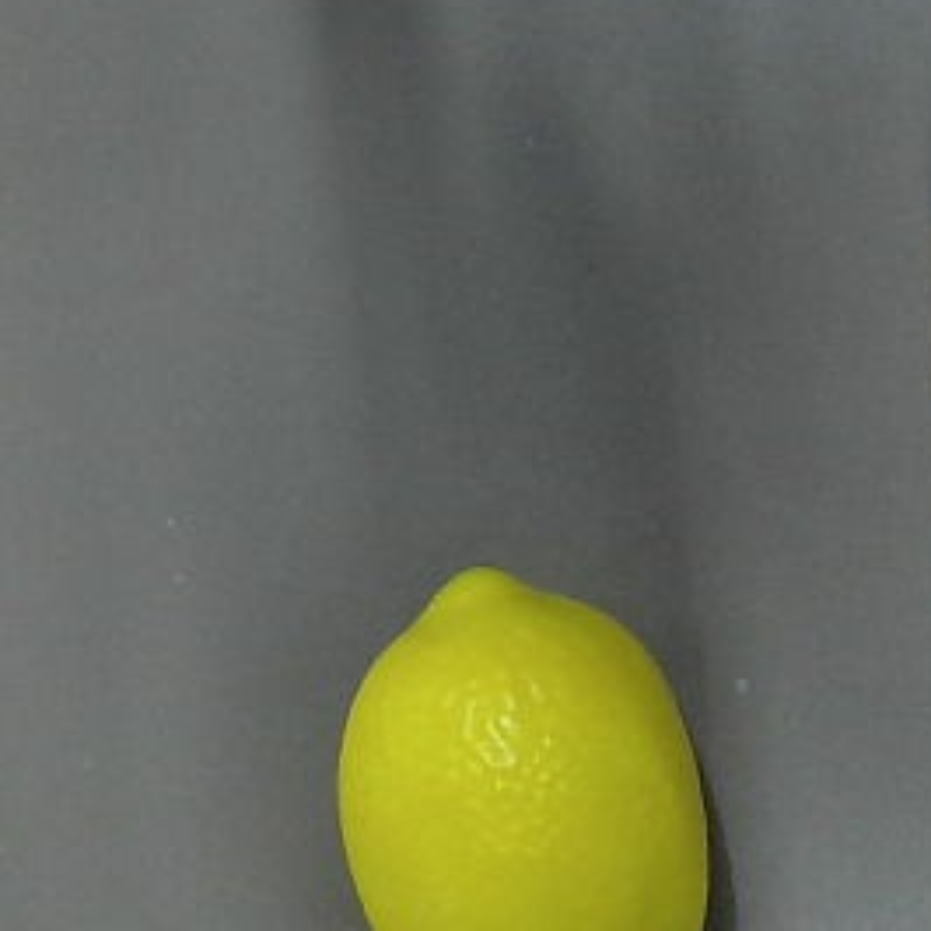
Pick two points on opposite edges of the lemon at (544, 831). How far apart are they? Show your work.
Physical size: about 6.9 cm
Edge pixels: (341, 754), (704, 892)
Size in pixels = sqrt((704 - 341)^2 + (892 - 754)^2) = 388 px
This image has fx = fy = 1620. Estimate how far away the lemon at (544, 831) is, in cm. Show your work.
Depth = focal length * physical size / size in pixels = 1620 * 6.9 / 388 = 28.8 cm
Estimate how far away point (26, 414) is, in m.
0.35
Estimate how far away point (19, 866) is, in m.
0.35
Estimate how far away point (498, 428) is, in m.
0.34
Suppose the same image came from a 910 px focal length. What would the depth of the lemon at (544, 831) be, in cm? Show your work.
Depth = focal length * physical size / size in pixels = 910 * 6.9 / 388 = 16.2 cm
